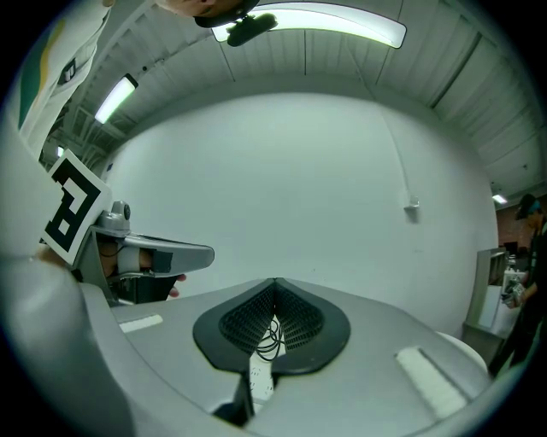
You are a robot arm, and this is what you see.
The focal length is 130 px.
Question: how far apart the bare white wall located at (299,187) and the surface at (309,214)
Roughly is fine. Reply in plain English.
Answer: Approximately 0.14 metres.

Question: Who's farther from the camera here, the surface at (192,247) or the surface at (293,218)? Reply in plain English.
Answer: The surface at (293,218) is farther.

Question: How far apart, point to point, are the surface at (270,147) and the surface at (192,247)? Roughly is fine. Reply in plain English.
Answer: Estimated: 0.72 metres.

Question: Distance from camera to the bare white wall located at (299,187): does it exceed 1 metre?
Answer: No.

